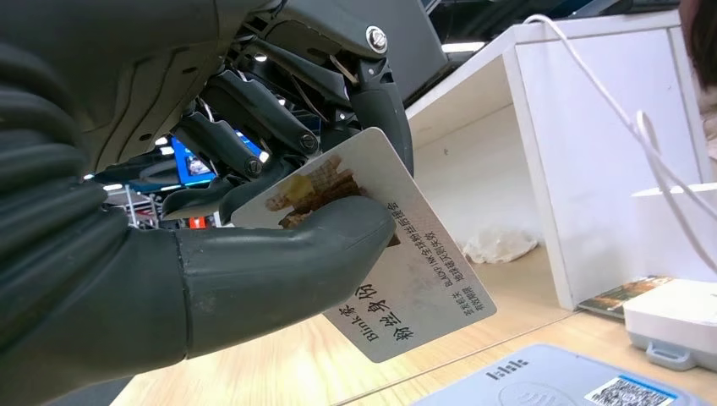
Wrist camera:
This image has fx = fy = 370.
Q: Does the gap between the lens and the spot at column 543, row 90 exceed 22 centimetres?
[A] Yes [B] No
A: A
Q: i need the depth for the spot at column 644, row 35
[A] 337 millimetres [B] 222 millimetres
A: A
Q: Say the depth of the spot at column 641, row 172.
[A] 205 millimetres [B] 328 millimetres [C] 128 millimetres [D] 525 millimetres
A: B
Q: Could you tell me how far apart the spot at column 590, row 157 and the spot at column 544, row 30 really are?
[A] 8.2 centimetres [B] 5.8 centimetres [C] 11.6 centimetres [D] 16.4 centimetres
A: C
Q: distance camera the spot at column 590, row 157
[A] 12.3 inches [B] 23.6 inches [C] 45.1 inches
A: A
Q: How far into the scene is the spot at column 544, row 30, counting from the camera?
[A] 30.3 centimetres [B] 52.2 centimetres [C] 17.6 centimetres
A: A
